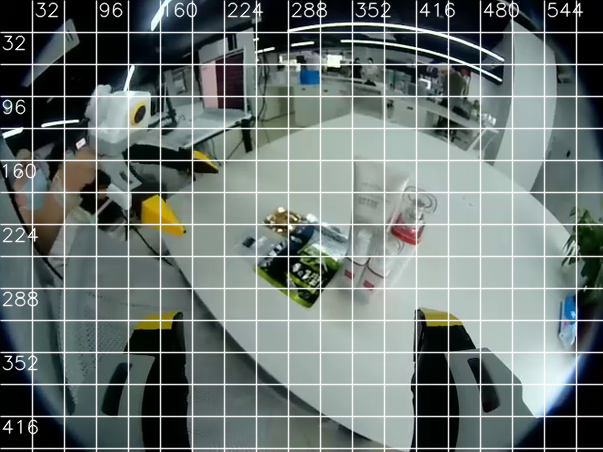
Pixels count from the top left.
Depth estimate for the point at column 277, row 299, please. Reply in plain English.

The depth is 11.1in.

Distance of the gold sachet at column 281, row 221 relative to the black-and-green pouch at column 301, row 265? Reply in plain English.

The distance is about 4.4in.

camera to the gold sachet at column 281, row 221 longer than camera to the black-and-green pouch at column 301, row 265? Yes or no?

yes

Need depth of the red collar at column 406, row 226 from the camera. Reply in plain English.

About 7.5in.

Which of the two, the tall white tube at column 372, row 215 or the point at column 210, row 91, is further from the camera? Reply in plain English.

The point at column 210, row 91 is farther.

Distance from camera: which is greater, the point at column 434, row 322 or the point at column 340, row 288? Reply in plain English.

The point at column 340, row 288 sits farther back.

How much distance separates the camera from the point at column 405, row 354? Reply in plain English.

Roughly 8.0in from the viewpoint.

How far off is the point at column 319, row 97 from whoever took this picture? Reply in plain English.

That's 87.9in.

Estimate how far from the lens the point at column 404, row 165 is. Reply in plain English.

It's about 22.2in away.

